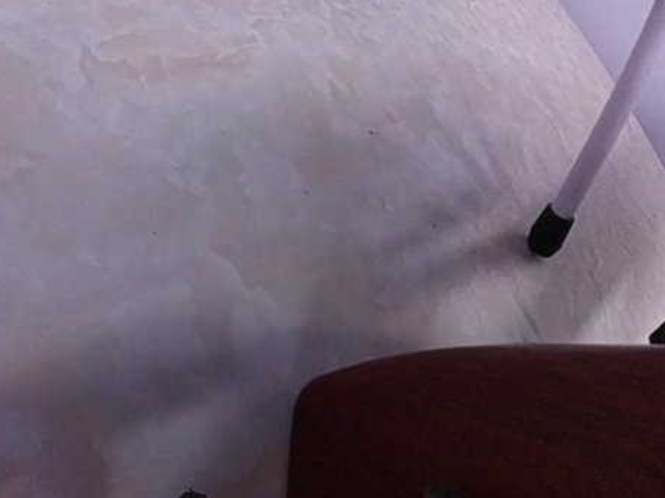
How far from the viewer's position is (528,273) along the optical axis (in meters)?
0.261

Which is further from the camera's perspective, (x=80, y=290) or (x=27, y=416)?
(x=80, y=290)

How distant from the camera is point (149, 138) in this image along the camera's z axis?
0.161 metres

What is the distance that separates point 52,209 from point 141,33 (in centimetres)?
8.4

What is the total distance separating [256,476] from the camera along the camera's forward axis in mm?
137

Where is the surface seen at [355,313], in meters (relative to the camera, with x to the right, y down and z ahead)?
(0.008, 0.023, 0.182)

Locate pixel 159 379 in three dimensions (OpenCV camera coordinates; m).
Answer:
(-0.047, 0.036, 0.133)

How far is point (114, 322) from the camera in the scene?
13.1cm

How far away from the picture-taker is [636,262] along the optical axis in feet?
1.215

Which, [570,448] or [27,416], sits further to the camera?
[27,416]

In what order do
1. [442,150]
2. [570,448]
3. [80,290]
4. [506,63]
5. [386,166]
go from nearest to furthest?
[570,448] < [80,290] < [386,166] < [442,150] < [506,63]

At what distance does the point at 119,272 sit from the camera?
138 millimetres

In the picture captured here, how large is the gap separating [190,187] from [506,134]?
0.726ft

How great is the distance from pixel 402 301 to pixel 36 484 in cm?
14.2

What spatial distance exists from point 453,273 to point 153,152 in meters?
0.134

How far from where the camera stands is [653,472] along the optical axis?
0.075m

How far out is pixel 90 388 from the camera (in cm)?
12.1

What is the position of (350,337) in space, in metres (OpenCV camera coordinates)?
(0.006, 0.030, 0.177)

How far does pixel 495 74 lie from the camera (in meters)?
0.343

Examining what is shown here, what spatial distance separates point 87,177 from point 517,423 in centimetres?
13.3

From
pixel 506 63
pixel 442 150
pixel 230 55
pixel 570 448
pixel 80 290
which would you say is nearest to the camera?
pixel 570 448

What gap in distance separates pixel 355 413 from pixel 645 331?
0.304 m

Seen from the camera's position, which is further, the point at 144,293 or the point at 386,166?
the point at 386,166
